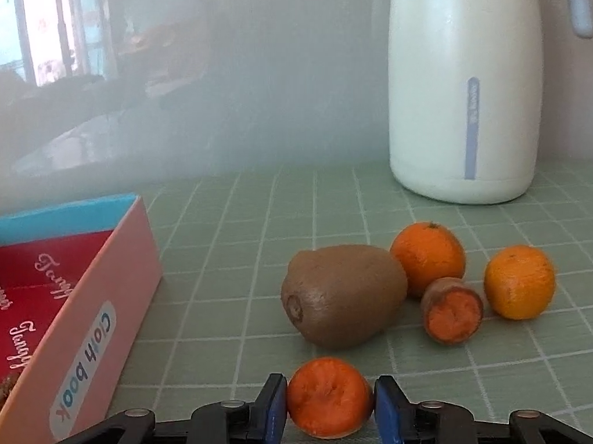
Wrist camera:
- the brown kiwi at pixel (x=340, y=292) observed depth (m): 0.190
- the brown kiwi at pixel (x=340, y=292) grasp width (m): 0.059
